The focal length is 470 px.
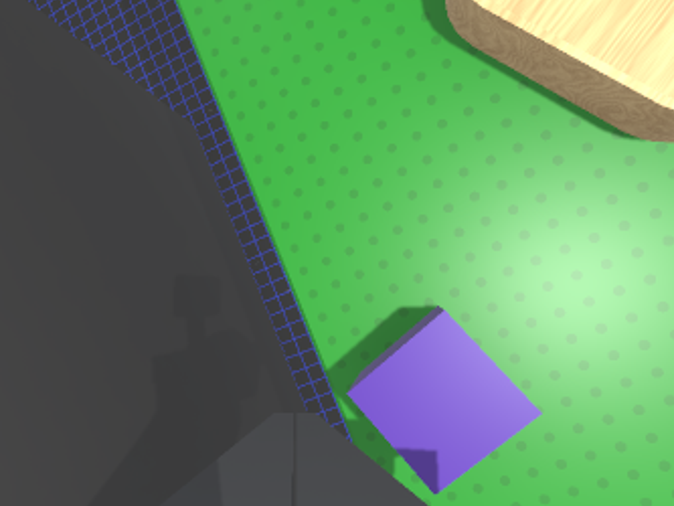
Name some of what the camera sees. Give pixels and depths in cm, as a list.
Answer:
- block (440, 399): 16.1 cm

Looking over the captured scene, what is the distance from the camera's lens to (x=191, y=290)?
77.9 centimetres

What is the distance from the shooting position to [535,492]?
19.6 cm

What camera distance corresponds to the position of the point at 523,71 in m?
0.208

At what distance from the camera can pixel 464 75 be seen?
0.702 ft

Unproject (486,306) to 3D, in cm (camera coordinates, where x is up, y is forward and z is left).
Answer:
(-2.3, 20.5, -6.2)

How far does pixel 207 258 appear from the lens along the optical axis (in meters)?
0.908

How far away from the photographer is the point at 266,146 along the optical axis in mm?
225

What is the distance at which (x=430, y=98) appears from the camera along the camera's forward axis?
21.5 centimetres

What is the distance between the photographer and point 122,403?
0.492 m

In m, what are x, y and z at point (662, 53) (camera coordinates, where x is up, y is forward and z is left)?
(0.075, 0.200, -0.123)
